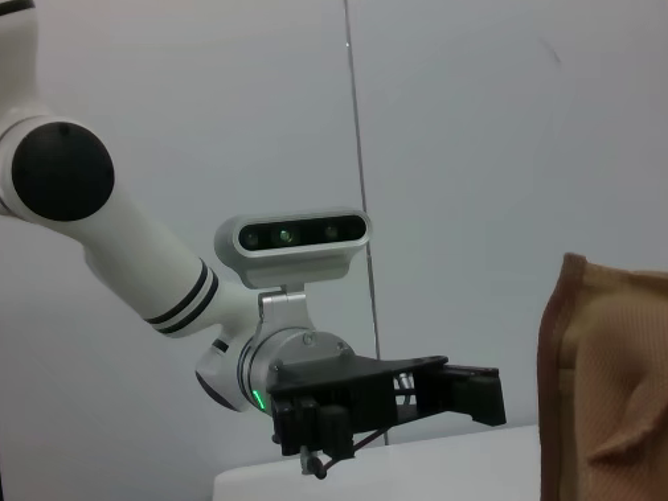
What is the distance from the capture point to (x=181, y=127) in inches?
34.07

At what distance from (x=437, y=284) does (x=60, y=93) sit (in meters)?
0.452

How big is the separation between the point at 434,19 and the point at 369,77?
0.326ft

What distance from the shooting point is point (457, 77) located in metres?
0.902

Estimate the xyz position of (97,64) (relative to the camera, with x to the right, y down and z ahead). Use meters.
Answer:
(-0.246, -0.194, 0.851)

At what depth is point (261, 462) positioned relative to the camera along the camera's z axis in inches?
34.32

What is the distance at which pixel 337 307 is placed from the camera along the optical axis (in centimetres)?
89.4

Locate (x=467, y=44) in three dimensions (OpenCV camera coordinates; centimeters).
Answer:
(15.1, -23.4, 90.2)

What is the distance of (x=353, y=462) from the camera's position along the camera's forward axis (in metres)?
0.850

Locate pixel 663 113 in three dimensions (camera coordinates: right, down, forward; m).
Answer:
(0.390, -0.163, 0.937)

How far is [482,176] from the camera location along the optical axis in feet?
2.987

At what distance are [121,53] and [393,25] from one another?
0.965ft

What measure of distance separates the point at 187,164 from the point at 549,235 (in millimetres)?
419

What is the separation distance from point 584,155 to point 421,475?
16.37 inches

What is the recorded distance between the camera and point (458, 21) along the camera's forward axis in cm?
89.9

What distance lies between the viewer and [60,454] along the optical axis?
84.3 centimetres

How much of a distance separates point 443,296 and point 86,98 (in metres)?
0.440

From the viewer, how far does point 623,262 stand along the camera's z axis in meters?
0.936
